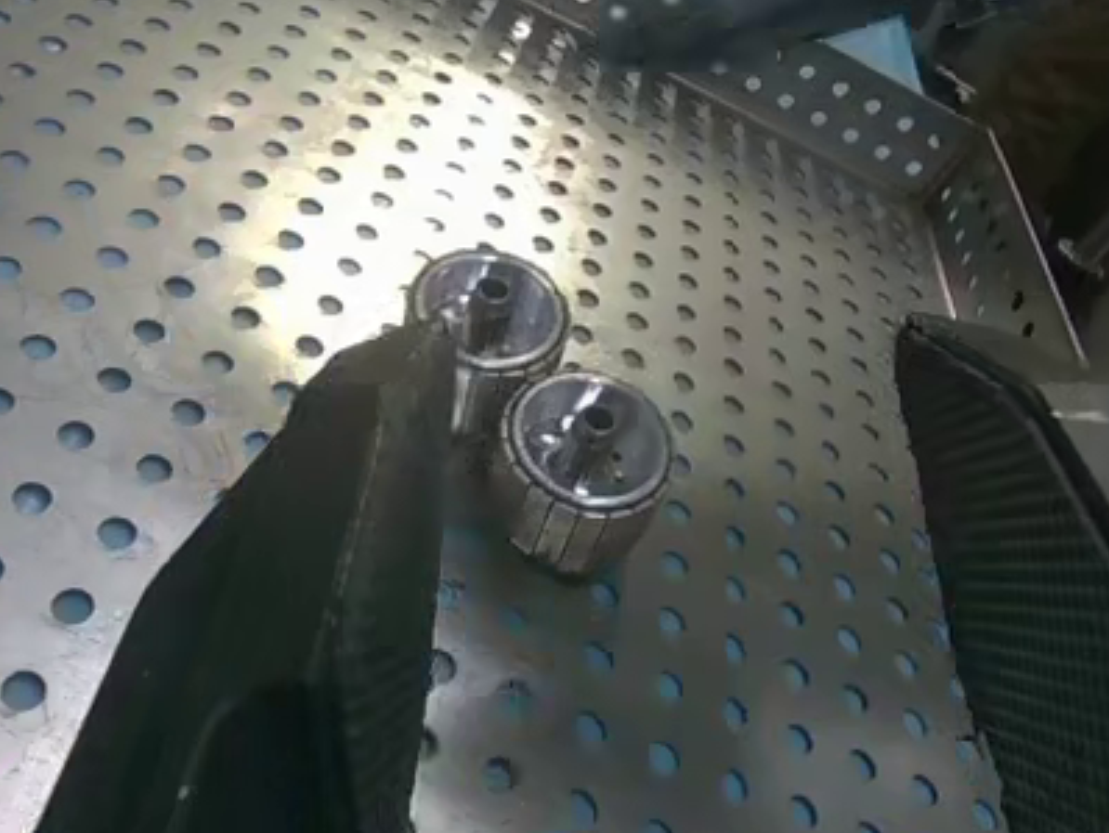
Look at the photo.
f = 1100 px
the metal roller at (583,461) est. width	33 mm
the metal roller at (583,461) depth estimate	213 mm
